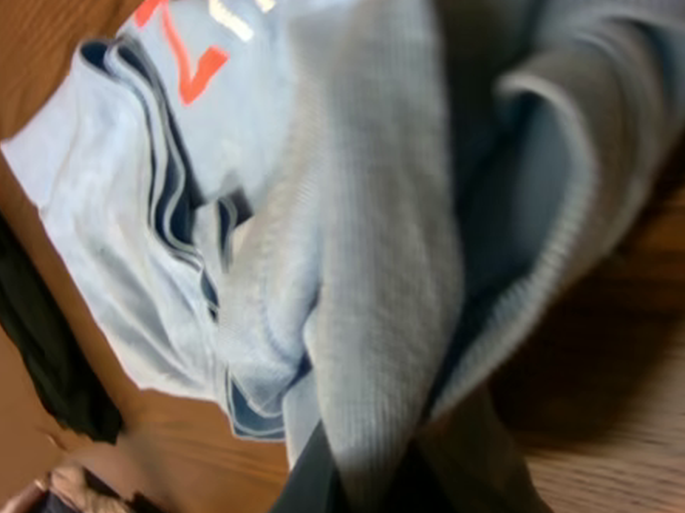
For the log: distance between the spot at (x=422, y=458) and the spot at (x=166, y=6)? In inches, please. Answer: about 7.5 inches
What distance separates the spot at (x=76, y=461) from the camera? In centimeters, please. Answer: about 99.8 centimeters
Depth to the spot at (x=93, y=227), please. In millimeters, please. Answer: about 308 millimeters
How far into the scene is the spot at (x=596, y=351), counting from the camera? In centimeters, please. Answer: about 14.3 centimeters
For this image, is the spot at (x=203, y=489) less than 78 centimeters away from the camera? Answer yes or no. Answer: yes
